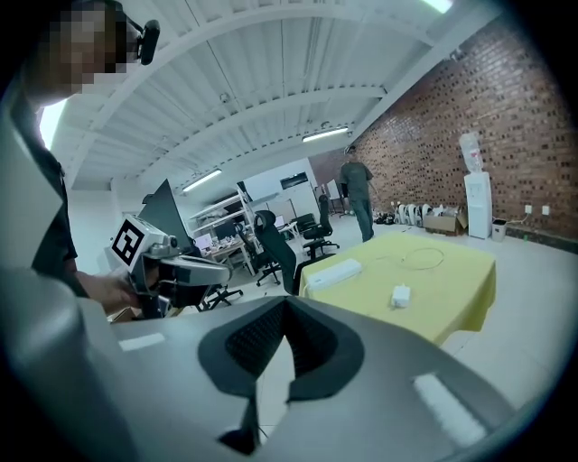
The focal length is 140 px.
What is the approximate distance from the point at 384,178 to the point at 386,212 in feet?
3.060

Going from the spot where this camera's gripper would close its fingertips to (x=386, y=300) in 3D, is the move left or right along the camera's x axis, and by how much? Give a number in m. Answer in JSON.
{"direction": "right", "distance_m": 0.288}

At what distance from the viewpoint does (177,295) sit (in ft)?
0.562

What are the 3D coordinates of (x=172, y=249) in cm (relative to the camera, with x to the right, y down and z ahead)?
(-20.5, 3.8, 19.5)

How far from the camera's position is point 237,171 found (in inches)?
147.83

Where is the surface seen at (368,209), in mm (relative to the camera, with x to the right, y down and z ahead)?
(1334, -307, 2074)

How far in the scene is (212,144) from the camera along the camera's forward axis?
2.363 m

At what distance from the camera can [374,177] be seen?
3273mm

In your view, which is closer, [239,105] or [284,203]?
[239,105]

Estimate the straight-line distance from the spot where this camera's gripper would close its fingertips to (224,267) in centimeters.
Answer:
13.5

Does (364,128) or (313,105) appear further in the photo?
(364,128)

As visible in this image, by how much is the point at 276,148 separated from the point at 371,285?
391.1 centimetres

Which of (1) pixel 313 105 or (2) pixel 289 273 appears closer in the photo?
(2) pixel 289 273

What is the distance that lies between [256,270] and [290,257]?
1825 mm

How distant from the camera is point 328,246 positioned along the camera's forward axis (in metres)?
2.845

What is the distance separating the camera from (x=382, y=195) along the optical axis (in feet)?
10.472

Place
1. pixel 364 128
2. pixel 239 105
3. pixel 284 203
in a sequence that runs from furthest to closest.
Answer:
pixel 284 203 → pixel 364 128 → pixel 239 105

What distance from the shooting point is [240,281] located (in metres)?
2.612

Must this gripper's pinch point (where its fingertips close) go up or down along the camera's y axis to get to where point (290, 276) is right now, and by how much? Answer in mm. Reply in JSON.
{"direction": "down", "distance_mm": 324}

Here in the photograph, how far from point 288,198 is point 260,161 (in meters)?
1.659

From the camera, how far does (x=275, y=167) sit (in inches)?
155.16

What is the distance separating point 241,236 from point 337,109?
11.265ft

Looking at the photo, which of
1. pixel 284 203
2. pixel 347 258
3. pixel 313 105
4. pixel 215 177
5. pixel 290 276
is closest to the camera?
pixel 347 258

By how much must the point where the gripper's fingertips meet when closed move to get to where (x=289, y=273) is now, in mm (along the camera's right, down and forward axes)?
(16, 304, 917)

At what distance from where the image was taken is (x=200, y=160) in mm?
2699

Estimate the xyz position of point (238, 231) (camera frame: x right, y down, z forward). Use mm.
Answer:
(-809, 55, 2145)

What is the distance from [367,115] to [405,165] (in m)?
1.592
